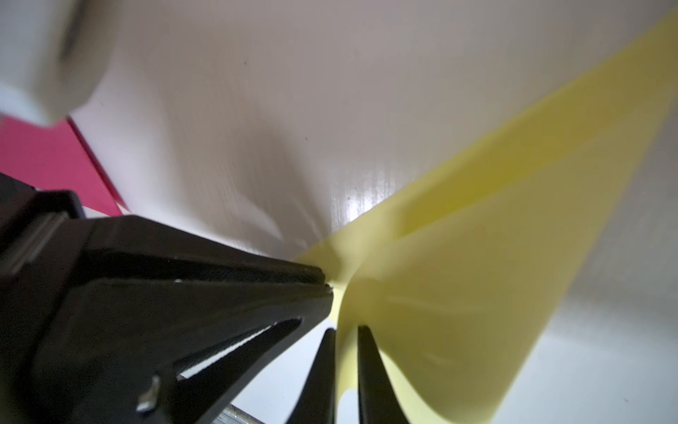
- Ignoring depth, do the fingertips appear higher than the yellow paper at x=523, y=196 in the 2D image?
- Nope.
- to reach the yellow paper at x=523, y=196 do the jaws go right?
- Yep.
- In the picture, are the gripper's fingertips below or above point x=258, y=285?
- Below.
